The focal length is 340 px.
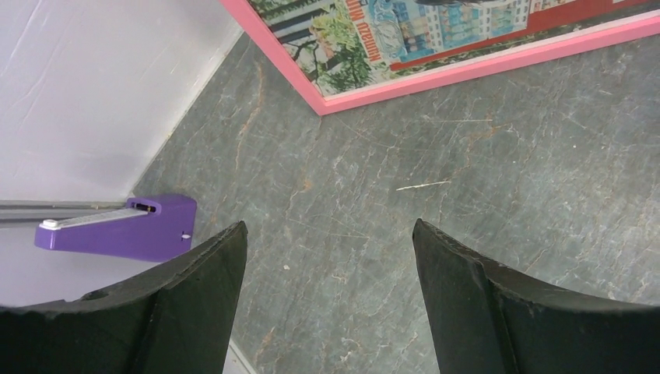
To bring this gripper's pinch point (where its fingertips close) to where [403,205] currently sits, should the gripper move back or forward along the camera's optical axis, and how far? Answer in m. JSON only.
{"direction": "forward", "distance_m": 0.295}

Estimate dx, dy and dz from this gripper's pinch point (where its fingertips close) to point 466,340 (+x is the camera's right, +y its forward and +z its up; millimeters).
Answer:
(38, -58, -23)

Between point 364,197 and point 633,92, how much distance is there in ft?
1.049

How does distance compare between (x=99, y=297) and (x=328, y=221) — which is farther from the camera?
(x=328, y=221)

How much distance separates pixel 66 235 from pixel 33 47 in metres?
0.229

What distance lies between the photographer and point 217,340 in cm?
10.9

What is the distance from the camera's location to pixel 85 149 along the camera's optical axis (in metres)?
0.531

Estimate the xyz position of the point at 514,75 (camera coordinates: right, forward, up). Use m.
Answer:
(0.214, 0.401, 0.136)

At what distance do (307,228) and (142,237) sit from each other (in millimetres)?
249

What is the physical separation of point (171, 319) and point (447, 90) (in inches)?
16.77

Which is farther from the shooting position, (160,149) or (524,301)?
(160,149)

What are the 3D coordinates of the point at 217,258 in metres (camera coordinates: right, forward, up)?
(-0.038, 0.109, -0.022)

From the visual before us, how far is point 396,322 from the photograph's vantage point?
44.0 centimetres

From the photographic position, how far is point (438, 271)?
0.378ft

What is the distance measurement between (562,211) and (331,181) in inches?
11.24

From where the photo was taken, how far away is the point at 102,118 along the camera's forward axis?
1.689ft

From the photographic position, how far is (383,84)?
0.425 meters

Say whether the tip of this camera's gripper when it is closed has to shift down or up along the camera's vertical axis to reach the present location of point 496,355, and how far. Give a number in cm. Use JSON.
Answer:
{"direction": "down", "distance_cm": 1.9}

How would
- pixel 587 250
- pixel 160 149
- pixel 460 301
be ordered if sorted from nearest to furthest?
pixel 460 301 < pixel 587 250 < pixel 160 149

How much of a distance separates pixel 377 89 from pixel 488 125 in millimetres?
145

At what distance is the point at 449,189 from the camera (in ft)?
1.390

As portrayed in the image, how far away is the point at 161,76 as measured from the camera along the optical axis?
1.754 feet

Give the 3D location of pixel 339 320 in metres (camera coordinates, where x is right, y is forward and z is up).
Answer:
(0.006, 0.468, -0.183)

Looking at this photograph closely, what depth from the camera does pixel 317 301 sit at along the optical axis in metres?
0.482

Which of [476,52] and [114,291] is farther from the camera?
[476,52]

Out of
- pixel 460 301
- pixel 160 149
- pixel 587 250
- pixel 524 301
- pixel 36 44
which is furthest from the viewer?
pixel 160 149

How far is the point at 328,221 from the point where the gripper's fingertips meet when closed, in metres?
0.334
